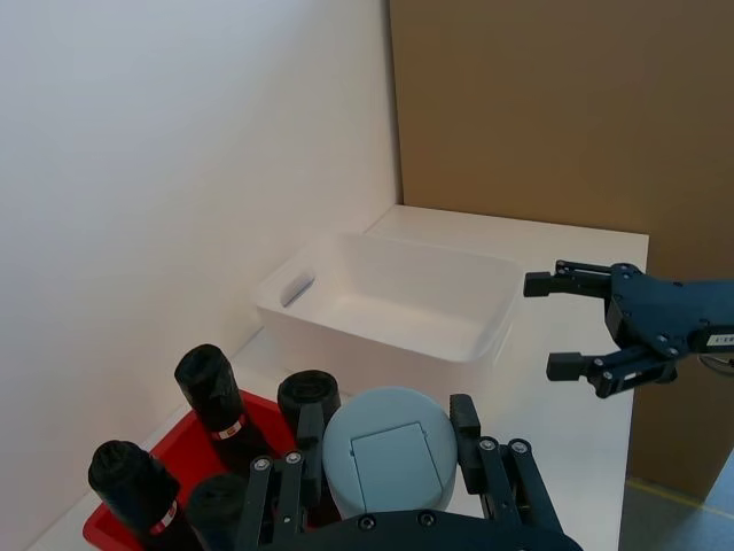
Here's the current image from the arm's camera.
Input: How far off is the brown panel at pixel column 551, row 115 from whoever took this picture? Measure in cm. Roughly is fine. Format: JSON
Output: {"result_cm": 78}
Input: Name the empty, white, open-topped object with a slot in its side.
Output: A plastic storage bin
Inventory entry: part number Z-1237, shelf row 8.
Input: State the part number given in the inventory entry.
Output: The part number in the entry is Z-1237.
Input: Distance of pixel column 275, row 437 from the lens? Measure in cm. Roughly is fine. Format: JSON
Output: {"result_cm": 47}
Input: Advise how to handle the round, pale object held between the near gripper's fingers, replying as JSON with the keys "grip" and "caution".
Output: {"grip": "Hold it by opposite sides with steady, moderate pressure", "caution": "Keep it level and avoid squeezing too hard or dropping it"}
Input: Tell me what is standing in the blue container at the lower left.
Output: The container at the lower left is red, not blue, and dark, black-topped cylindrical objects are standing in it.
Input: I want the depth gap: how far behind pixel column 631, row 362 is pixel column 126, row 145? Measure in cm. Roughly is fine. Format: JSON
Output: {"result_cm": 20}
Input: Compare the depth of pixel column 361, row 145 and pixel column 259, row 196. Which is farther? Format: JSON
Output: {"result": "pixel column 361, row 145"}
